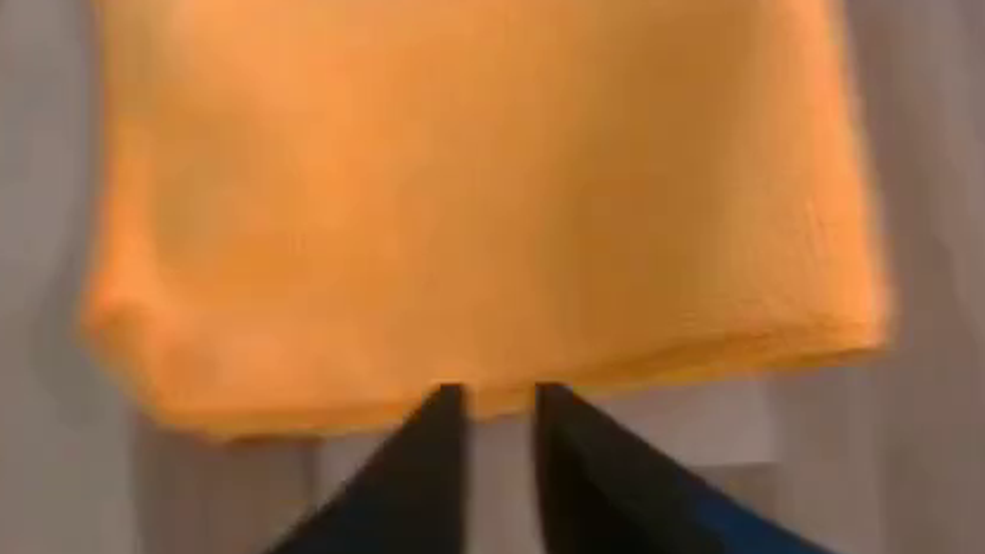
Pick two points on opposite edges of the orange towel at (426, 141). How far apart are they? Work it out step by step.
Physical size: about 15.6 cm
Opposite edges: (105, 147), (855, 135)
Size in the image = sqrt((855 - 105)^2 + (147 - 135)^2) = 750 px
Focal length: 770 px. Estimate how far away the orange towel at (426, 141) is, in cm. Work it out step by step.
Distance = focal length * physical size / size in the image = 770 * 15.6 / 750 = 16.0 cm
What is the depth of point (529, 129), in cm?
15.5
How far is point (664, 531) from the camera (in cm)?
6.5
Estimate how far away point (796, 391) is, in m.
0.140
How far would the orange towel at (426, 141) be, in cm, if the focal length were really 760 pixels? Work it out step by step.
Distance = focal length * physical size / size in the image = 760 * 15.6 / 750 = 15.8 cm
